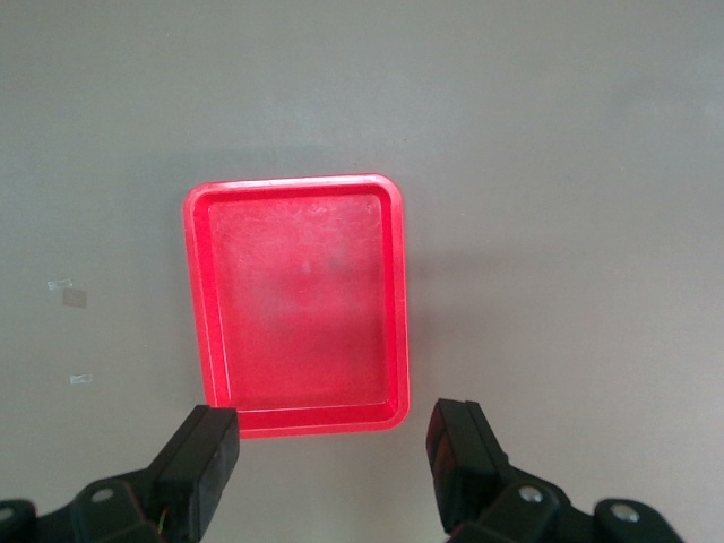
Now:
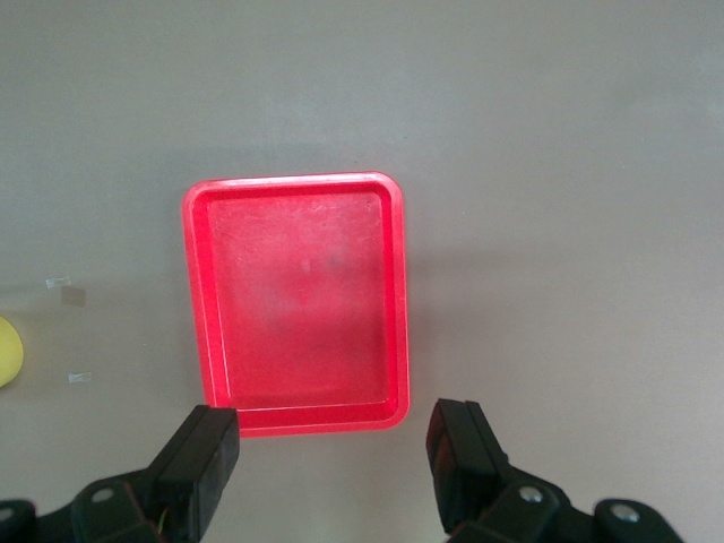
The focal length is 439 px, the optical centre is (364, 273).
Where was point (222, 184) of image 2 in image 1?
[223, 187]
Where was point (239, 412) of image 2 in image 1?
[239, 413]
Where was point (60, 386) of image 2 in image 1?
[62, 387]
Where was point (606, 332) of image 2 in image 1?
[606, 332]
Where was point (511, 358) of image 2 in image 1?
[511, 358]
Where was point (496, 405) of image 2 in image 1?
[496, 406]
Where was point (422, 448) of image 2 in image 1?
[422, 449]
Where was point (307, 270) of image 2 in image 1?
[307, 272]
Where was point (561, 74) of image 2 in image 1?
[560, 76]
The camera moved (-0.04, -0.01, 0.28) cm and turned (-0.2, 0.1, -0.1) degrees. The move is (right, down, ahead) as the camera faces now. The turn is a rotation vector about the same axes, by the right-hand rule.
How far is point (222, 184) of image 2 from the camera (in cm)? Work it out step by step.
In image 1: (223, 187)
Lens distortion: small
Without the rotation = (223, 187) rotated by (0.2, -0.1, 0.1) degrees = (222, 185)
Shift in y = 185 - 184 = 1 px, too small to triangulate
Depth ≈ 52.1 cm
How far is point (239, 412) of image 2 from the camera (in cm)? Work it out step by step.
In image 1: (239, 413)
Lens distortion: small
Without the rotation = (239, 413) rotated by (0.2, -0.1, 0.1) degrees = (238, 411)
Shift in x = 238 - 239 = -1 px, too small to triangulate
Depth ≈ 59.7 cm
